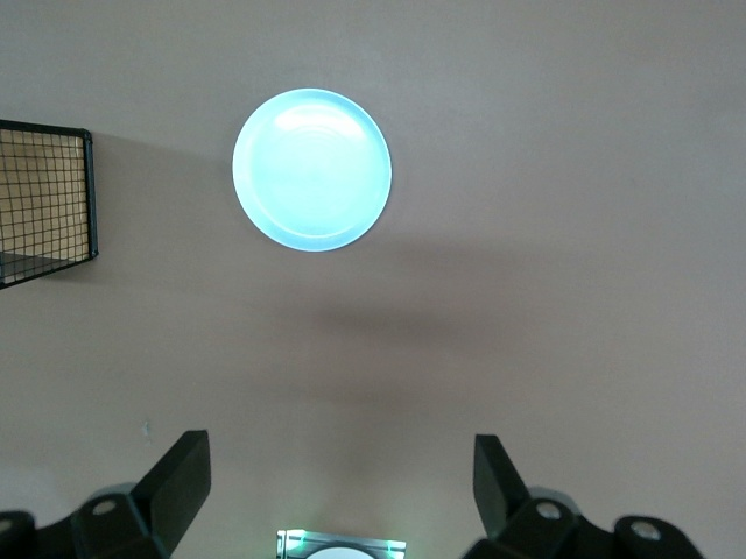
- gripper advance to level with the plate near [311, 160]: 40 centimeters
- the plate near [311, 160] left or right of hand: left
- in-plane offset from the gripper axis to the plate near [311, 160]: left: 6 centimeters / up: 16 centimeters
